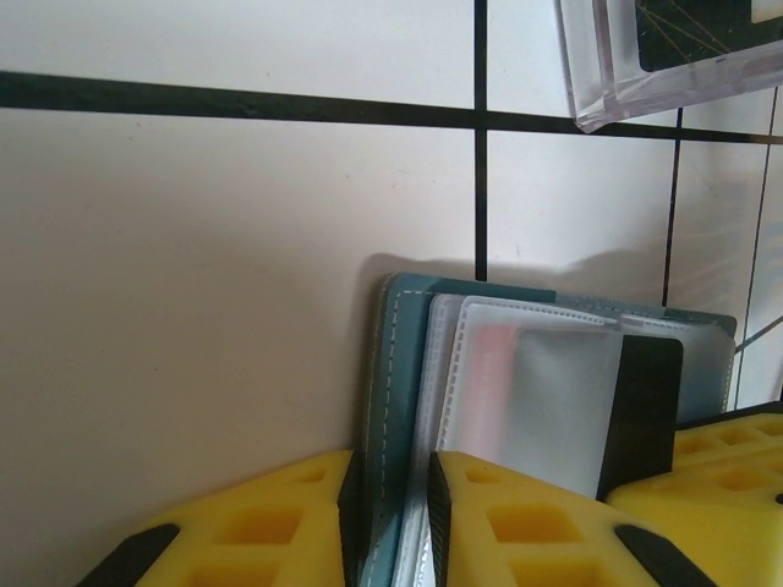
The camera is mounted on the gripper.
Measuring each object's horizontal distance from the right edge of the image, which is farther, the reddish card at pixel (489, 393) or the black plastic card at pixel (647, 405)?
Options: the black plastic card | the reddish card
the reddish card
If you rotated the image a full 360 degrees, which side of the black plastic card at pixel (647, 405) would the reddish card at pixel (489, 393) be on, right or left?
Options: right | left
left
